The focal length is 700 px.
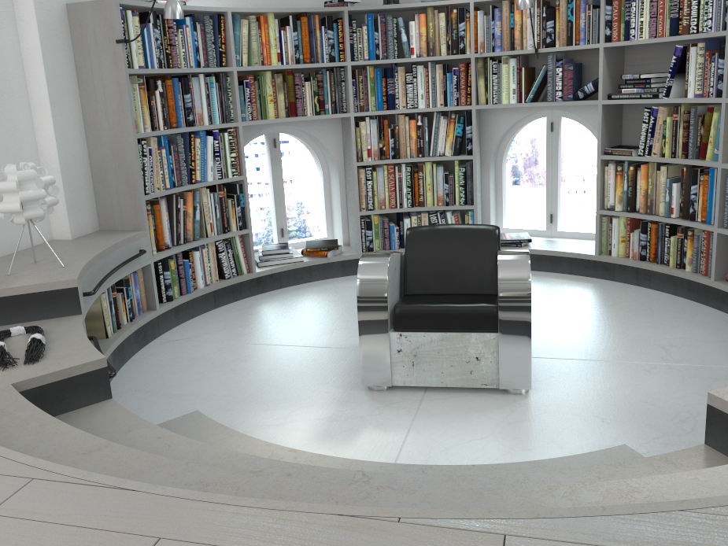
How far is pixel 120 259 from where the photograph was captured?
4001 millimetres

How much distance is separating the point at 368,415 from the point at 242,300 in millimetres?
2154

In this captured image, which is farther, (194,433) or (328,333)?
(328,333)

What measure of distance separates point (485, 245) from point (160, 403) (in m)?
1.85

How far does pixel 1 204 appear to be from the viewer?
128 inches

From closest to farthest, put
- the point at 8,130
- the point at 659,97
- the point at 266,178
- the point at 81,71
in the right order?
the point at 8,130 < the point at 81,71 < the point at 659,97 < the point at 266,178

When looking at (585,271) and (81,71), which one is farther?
(585,271)

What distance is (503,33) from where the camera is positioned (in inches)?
201

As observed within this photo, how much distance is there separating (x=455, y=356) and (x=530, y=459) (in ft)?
2.25

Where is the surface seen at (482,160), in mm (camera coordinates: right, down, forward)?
(968, -921, 5721)

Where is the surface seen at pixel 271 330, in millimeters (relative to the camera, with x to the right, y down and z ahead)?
(-594, 364, 4462)

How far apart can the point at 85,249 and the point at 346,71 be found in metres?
2.45

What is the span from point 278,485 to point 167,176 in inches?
123

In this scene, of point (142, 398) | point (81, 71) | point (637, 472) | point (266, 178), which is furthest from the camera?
point (266, 178)

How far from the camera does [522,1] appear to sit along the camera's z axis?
4.67 m

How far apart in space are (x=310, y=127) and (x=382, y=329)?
2.68 meters

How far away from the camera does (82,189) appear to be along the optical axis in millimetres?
4220

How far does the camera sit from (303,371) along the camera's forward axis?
149 inches

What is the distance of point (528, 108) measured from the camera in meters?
5.48

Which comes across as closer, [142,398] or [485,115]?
[142,398]

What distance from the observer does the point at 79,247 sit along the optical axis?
3.90 m

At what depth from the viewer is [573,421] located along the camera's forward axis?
3087mm

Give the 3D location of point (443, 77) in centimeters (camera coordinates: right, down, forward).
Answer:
(61, -151, 537)
